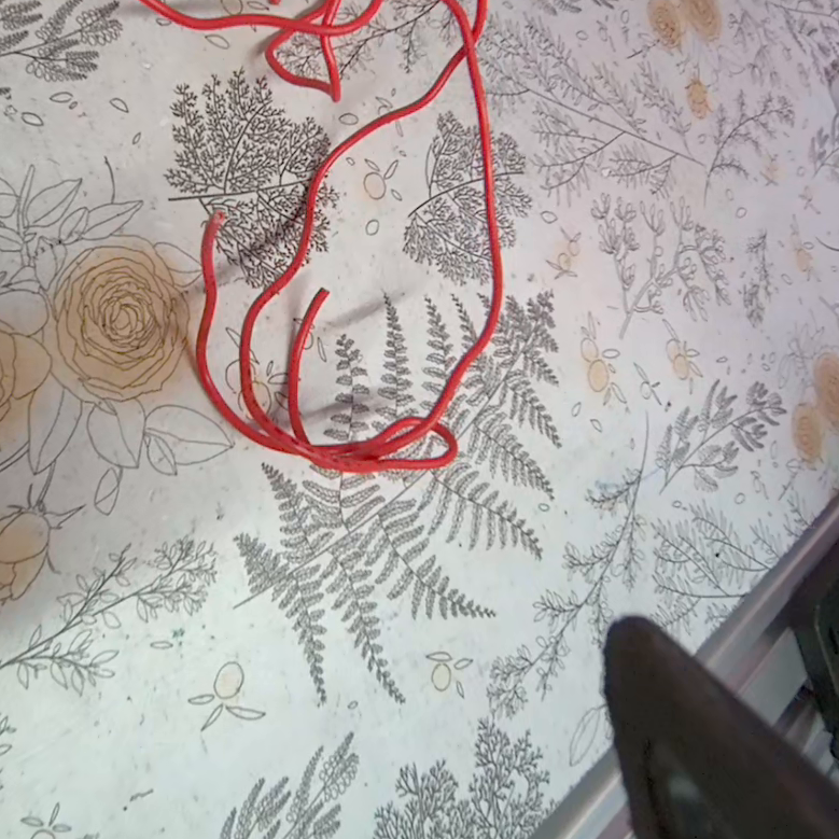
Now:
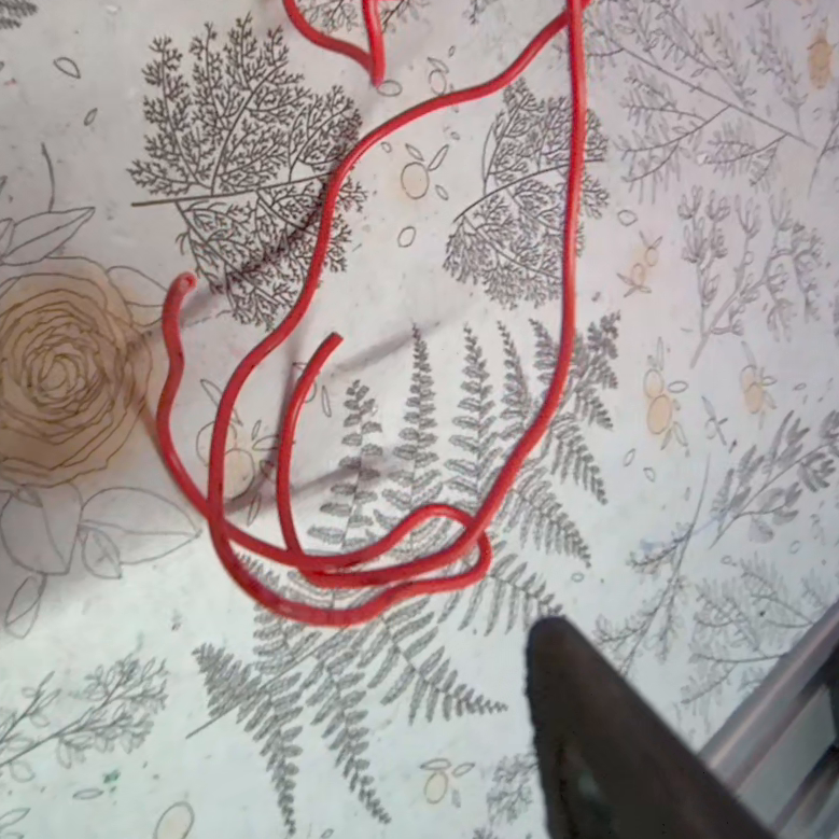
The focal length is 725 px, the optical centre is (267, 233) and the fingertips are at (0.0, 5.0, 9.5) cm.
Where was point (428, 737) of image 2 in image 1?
[430, 632]
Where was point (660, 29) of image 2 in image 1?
[557, 75]
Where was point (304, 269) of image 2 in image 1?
[295, 249]
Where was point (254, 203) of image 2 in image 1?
[255, 200]
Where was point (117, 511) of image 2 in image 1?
[171, 423]
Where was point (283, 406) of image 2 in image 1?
[289, 351]
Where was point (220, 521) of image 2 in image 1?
[249, 430]
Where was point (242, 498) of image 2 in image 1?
[264, 420]
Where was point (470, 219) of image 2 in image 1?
[420, 215]
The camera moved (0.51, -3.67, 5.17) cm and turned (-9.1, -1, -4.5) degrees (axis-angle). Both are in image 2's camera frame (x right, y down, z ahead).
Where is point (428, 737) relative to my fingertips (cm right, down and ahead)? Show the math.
Match in image 1: (430, 632)
Lens distortion: small
With the camera's turn undone = (430, 632) rotated by (9.1, 1, 4.5) degrees = (406, 505)
Disparity in y = 505 - 737 = -232 px
Pixels from centre = 505 - 233 = 272 px
Depth = (focal length * move down - pixels from centre * move ahead) / disparity = (725 * (-3.67) - 272 * 5.17) / (-232) = (-2660.75 - 1406.24) / (-232) = -4066.99 / (-232) = 17.5 cm
Right of the camera ≈ 3.9 cm
Down from the camera ≈ 11.4 cm
Offset = (right, down, depth) - fingertips = (3.9, 11.4, 17.5) - (0.0, 5.0, 9.5) = (3.9, 6.4, 8.0) cm
If I closed now, would that point be between the fingertips? no
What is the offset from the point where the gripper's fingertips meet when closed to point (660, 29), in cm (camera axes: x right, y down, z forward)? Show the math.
Match in image 1: (557, 75)
Lens distortion: small
With the camera's turn undone = (557, 75) rotated by (9.1, 1, 4.5) degrees = (603, -27)
Disparity in x = 603 - 660 = -57 px
Pixels from centre = 603 - 267 = 336 px
Depth = (focal length * move right - pixels from centre * move ahead) / disparity = (725 * 0.51 - 336 * 5.17) / (-57) = (369.75 - 1737.12) / (-57) = -1367.37 / (-57) = 24.0 cm
Right of the camera ≈ 13.1 cm
Down from the camera ≈ -6.3 cm
Offset = (right, down, depth) - fingertips = (13.1, -6.3, 24.0) - (0.0, 5.0, 9.5) = (13.1, -11.3, 14.5) cm
If I closed now, would that point be between the fingertips? no
